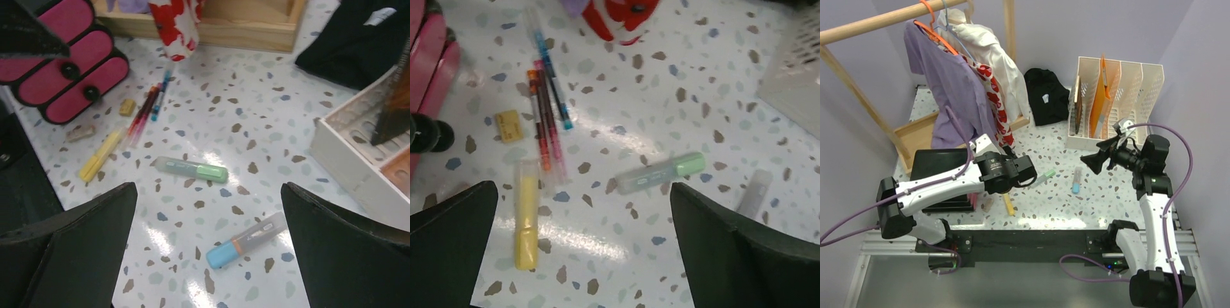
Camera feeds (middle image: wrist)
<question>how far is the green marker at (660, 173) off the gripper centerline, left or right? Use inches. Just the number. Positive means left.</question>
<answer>-3.2</answer>
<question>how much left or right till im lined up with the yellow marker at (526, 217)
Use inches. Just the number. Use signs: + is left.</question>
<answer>+2.7</answer>
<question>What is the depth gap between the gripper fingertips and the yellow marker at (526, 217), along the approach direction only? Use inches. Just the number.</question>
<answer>2.9</answer>
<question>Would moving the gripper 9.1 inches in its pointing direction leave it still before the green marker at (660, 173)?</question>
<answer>no</answer>
